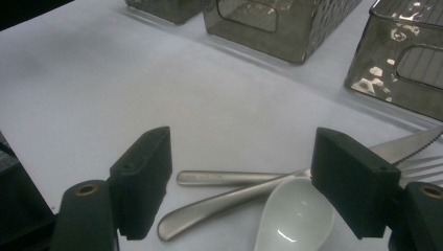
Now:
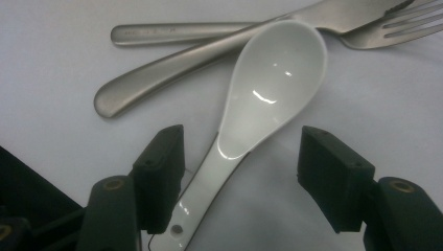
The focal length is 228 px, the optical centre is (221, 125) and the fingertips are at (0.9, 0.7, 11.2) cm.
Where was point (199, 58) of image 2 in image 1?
[238, 198]
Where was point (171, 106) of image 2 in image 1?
[214, 235]
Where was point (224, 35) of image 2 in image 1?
[257, 182]
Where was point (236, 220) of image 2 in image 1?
out of view
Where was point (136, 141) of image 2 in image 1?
out of view
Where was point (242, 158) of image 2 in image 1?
out of view
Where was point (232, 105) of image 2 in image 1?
[262, 237]
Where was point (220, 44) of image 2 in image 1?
[253, 189]
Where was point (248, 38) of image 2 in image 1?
[274, 186]
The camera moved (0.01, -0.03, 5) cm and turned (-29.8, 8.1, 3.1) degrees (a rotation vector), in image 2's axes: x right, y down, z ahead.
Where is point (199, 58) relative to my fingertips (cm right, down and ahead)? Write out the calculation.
In image 1: (238, 198)
Lens distortion: small
With the camera's turn undone = (238, 198) rotated by (29.8, -8.1, -3.1) degrees = (206, 76)
Shift in y = 76 - 58 = 18 px
Pixels from centre = 76 - 125 = -49 px
Depth = (focal length × move down - pixels from centre × move ahead) / shift = (228 × (-0.03) - (-49) × 5) / 18 = (-6.84 - (-245)) / 18 = 238.16 / 18 = 13.2 cm
Right of the camera = (x - centre x) × depth / focal length = (199 - 221) × 13.2 / 228 = -1.3 cm
Down from the camera = (y - centre y) × depth / focal length = (58 - 125) × 13.2 / 228 = -3.9 cm
From the fingertips = (right, down, depth) - fingertips = (-1.3, -3.9, 13.2) - (0.9, 0.7, 11.2) = (-2.2, -4.6, 2.0) cm
Between the fingers? no
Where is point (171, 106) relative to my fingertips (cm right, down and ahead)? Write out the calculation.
In image 1: (214, 235)
Lens distortion: small
With the camera's turn undone = (214, 235) rotated by (29.8, -8.1, -3.1) degrees = (185, 110)
Shift in x = 185 - 171 = 14 px
Pixels from centre = 185 - 221 = -36 px
Depth = (focal length × move right - pixels from centre × move ahead) / shift = (228 × 0.01 - (-36) × 5) / 14 = (2.28 - (-180)) / 14 = 182.28 / 14 = 13.0 cm
Right of the camera = (x - centre x) × depth / focal length = (171 - 221) × 13.0 / 228 = -2.9 cm
Down from the camera = (y - centre y) × depth / focal length = (106 - 125) × 13.0 / 228 = -1.1 cm
From the fingertips = (right, down, depth) - fingertips = (-2.9, -1.1, 13.0) - (0.9, 0.7, 11.2) = (-3.8, -1.8, 1.8) cm
Between the fingers? no
